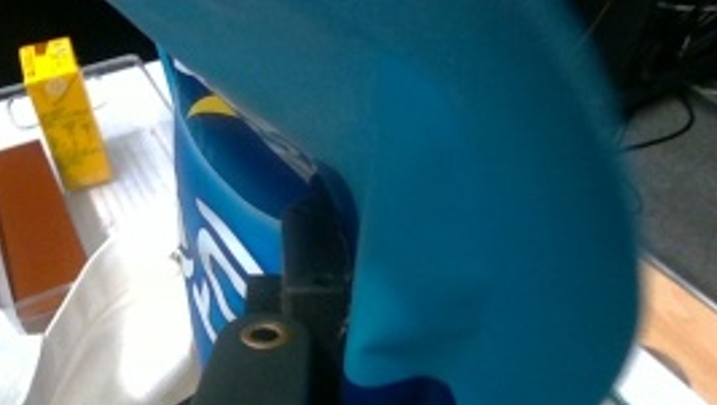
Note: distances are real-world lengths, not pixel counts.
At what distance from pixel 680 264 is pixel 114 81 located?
122.3cm

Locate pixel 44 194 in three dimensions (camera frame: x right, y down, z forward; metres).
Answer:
(-0.220, -0.006, 0.383)

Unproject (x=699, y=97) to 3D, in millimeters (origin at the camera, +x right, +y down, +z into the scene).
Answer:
(988, -306, 1871)

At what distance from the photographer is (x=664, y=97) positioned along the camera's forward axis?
72.79 inches

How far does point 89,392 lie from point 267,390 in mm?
229

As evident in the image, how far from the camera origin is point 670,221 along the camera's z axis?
1.45m

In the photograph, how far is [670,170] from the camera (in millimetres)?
1598

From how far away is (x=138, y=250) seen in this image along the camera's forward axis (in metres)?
0.29

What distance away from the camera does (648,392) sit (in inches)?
14.45

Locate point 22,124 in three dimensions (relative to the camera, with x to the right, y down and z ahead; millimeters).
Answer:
(-306, -72, 496)

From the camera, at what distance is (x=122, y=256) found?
0.926 feet

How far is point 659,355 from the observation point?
411 mm

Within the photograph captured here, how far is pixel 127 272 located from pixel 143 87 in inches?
15.39

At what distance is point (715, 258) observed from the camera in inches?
53.44

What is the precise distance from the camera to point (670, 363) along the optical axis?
16.03 inches

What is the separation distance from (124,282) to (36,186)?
164mm

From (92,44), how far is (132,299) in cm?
107.1
